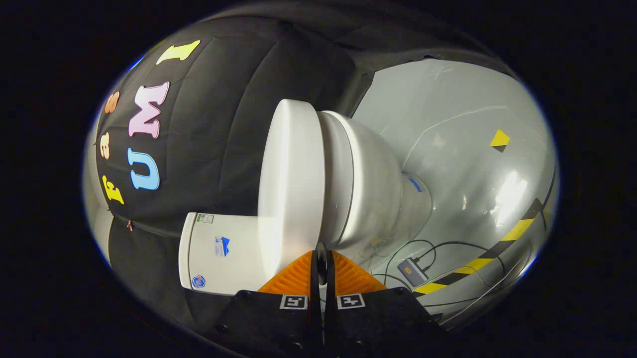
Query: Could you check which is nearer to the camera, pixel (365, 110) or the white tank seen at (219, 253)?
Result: The white tank seen at (219, 253).
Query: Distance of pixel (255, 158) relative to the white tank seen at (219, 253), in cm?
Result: 59.2 cm.
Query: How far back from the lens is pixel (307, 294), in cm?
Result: 7.4 cm.
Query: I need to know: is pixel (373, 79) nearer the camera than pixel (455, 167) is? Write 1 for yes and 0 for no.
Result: 0
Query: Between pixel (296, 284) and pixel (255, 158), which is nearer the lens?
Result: Pixel (296, 284).
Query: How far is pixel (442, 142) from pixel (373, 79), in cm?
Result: 56.1 cm.
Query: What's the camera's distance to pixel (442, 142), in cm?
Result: 36.1 cm.
